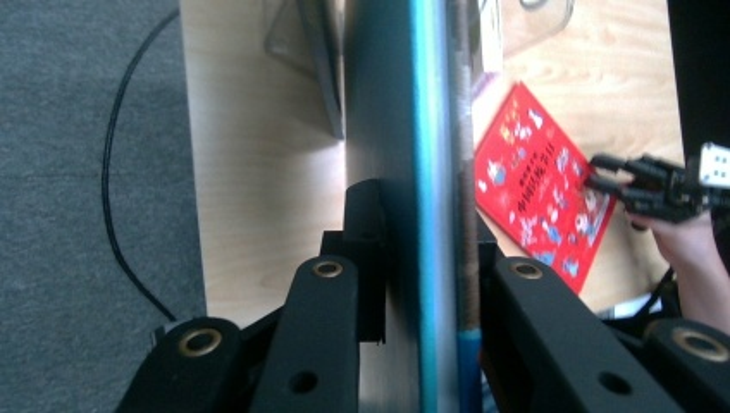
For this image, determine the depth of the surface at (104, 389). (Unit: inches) Approximately 31.9 in.
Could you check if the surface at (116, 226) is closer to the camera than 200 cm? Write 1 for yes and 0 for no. 1
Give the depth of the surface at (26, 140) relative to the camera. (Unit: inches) Depth: 30.5 in.
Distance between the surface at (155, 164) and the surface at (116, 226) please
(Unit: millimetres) Close to 164 mm.
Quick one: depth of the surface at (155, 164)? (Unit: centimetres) About 87.5 cm.
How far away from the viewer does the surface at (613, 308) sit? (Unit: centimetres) Maybe 55.6 cm.
